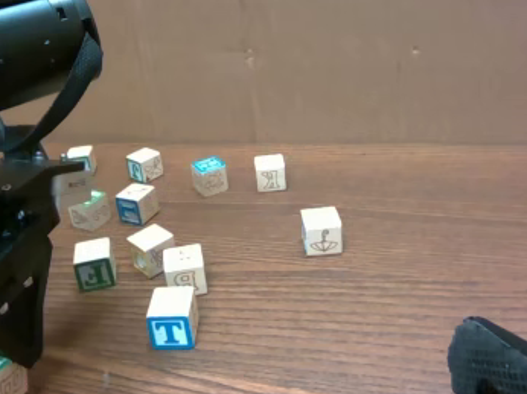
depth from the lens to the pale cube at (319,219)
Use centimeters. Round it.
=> 41 centimeters
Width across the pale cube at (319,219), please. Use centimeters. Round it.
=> 3 centimeters
